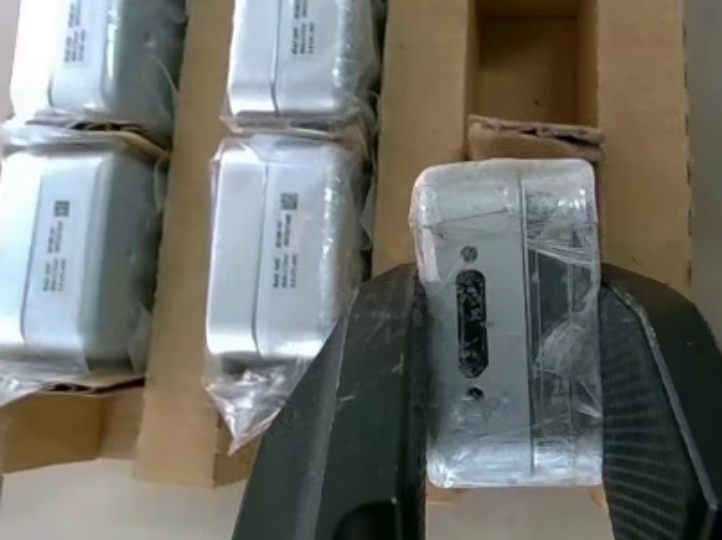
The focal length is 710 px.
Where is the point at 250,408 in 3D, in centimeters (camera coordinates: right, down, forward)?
(-1.9, 2.4, 12.5)

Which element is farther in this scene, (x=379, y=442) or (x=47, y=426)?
(x=47, y=426)

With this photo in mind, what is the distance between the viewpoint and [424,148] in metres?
0.14

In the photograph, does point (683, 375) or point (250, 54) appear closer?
point (683, 375)

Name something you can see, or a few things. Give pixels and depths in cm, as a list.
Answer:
- cardboard divider tray (640,20): 13.5 cm

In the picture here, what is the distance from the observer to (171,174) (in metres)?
0.15

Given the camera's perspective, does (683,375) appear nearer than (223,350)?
Yes

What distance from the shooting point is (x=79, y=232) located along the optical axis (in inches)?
5.42

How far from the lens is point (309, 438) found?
6.9 centimetres

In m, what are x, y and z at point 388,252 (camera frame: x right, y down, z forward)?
(0.006, -0.004, 0.139)

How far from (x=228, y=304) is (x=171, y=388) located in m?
0.03

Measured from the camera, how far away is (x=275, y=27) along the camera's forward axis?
0.442 ft

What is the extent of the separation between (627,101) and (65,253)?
11.1cm

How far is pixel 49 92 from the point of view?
5.67 inches

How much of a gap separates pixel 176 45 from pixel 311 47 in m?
0.04

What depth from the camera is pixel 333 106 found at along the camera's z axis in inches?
5.17

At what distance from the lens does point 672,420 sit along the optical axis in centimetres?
6.4

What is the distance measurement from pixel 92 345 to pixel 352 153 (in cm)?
5.9
